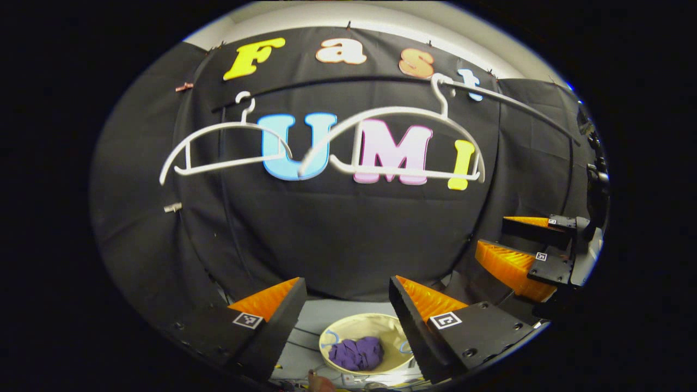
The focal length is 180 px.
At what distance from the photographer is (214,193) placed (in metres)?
0.636

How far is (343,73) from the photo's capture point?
1.813 ft

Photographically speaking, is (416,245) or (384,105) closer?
(384,105)

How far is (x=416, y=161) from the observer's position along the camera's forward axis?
690 millimetres

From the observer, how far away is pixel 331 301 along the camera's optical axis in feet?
2.756

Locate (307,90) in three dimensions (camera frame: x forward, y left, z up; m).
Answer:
(0.561, 0.160, 0.499)

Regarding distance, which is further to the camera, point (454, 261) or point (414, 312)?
point (454, 261)

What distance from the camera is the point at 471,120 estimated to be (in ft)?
2.022

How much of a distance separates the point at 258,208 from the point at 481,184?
112.9 cm

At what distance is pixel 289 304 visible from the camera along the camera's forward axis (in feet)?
0.310

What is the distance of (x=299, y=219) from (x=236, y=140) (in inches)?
19.14

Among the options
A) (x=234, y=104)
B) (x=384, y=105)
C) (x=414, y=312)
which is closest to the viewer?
(x=414, y=312)

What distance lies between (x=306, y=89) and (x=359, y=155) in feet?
1.283

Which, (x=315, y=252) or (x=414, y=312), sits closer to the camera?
(x=414, y=312)

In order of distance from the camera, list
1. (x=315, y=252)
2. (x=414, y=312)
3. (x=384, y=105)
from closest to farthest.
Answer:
(x=414, y=312) < (x=384, y=105) < (x=315, y=252)

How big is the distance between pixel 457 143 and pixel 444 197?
1.010ft

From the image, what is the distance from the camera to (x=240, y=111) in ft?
1.816

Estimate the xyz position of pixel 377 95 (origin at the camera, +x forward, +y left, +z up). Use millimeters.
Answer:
(593, -121, 485)

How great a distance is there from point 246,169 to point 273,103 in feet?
1.086

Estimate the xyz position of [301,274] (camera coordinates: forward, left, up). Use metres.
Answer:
(0.826, 0.247, -0.456)

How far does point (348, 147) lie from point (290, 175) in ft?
0.857

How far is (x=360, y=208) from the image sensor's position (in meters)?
0.722

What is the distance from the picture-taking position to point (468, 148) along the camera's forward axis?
2.237 ft
